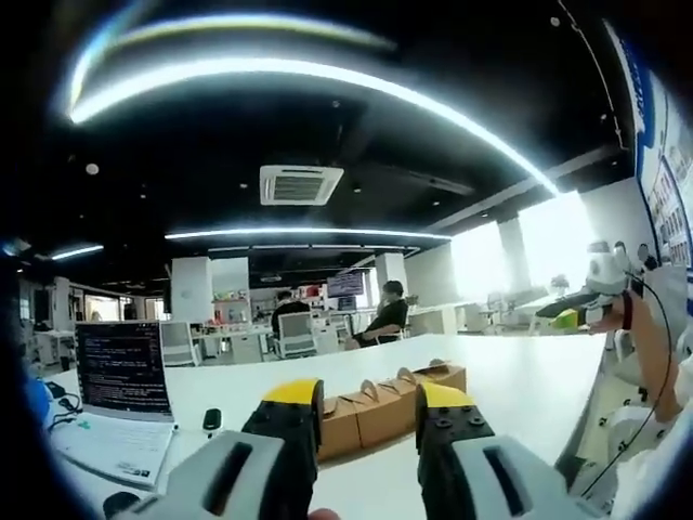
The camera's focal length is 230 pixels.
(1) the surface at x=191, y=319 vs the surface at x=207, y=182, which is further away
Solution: The surface at x=191, y=319, by depth.
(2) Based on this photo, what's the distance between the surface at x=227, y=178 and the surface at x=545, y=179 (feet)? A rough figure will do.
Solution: About 15ft, straight-line.
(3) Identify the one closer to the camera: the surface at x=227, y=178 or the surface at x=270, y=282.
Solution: That's the surface at x=227, y=178.
